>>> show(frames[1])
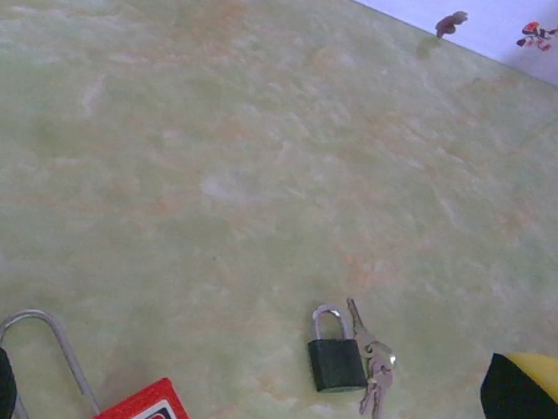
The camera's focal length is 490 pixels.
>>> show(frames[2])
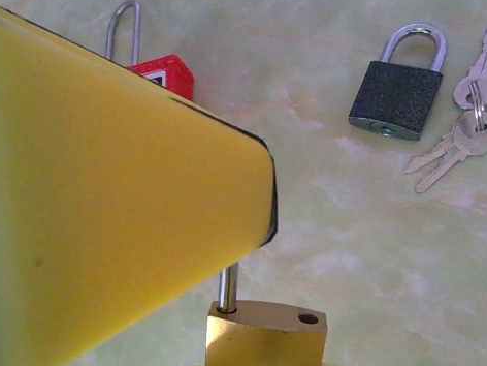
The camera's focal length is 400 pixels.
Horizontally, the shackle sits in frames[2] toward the right.
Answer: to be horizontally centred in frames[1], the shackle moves right.
